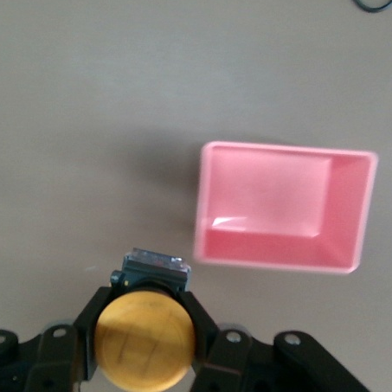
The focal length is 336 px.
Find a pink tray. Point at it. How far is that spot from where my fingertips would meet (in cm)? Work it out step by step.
Where the fingertips would meet: at (148, 307), depth ≈ 16.4 cm
Pink tray: at (282, 205), depth ≈ 35.7 cm
Ahead = object depth - fingertip depth = 35.7 - 16.4 = 19.3 cm
Right of the fingertips ≈ 13.0 cm
Down from the fingertips ≈ -3.9 cm
Distance = sqrt(ahead^2 + right^2 + down^2) = sqrt(19.3^2 + 13.0^2 + (-3.9)^2) = 23.6 cm
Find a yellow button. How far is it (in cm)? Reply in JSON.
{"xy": [144, 341], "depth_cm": 12.3}
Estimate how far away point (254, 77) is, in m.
0.335
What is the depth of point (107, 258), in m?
0.380
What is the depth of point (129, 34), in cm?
33.3
